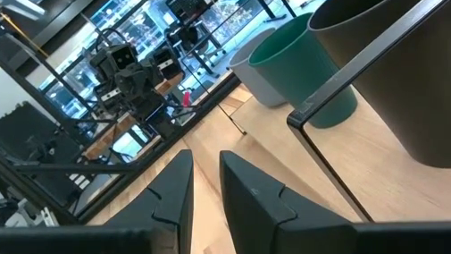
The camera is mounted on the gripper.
Operator: Up or down, and how much, to bring the fingers in line with the dark teal tapered cup in the wrist camera picture?
Robot: 0.6 centimeters up.
Operator: Is the dark teal tapered cup still farther away than 29 centimeters along the line the tool tip is pointing? Reply YES or NO.
Robot: NO.
Operator: Sideways adjustment for the dark teal tapered cup?
Robot: 8.6 centimeters right.
